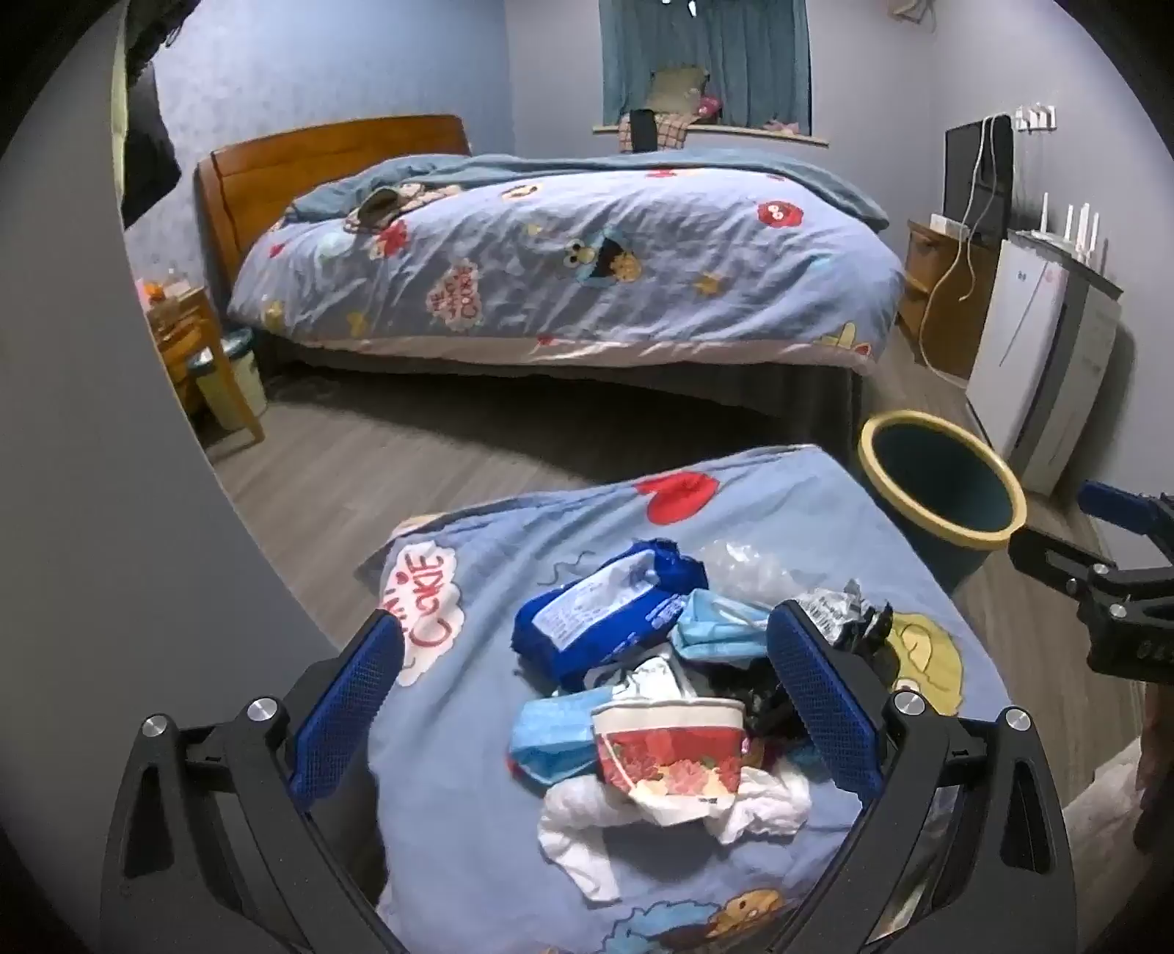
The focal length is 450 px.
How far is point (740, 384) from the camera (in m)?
0.73
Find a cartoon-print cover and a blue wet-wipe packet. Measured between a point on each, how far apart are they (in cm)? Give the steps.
Cartoon-print cover: pixel (695, 256), depth ≈ 64.8 cm
Blue wet-wipe packet: pixel (577, 627), depth ≈ 29.3 cm
Difference in the image plane ≈ 49.8 cm
Depth difference = 64.8 − 29.3 = 35.5 cm
Straight-line distance = √(difference in the image plane² + depth difference²) = √(49.8² + 35.5²) = 61.2 cm
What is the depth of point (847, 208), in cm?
63.5
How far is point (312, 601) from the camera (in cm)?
66.9
